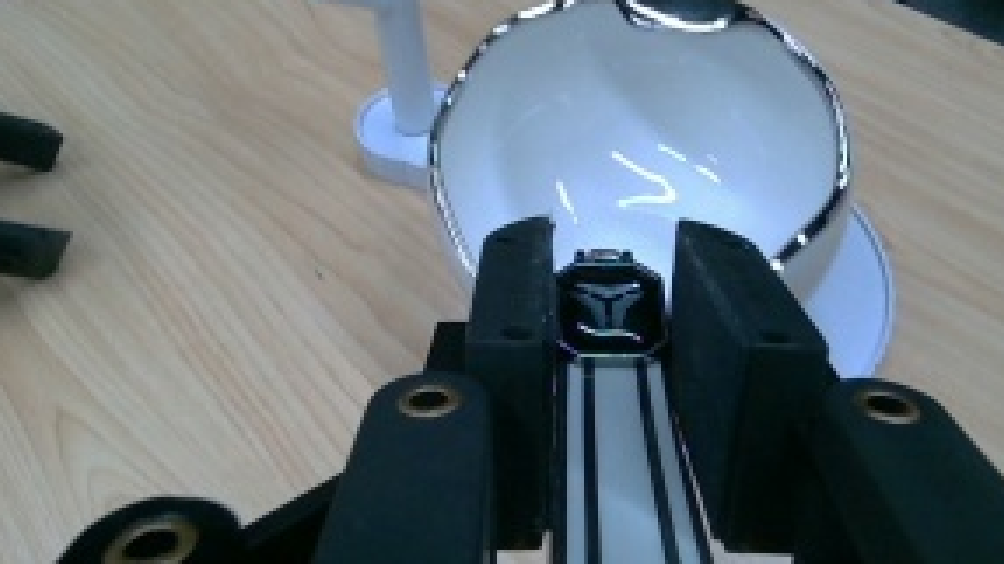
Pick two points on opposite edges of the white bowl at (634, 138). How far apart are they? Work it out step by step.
Real span: about 12.9 cm
Edges: (432, 127), (847, 144)
Span in pixels = sqrt((847 - 432)^2 + (144 - 127)^2) = 415 px
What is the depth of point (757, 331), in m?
0.077
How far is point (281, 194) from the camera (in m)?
0.356
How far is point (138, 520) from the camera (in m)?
0.061
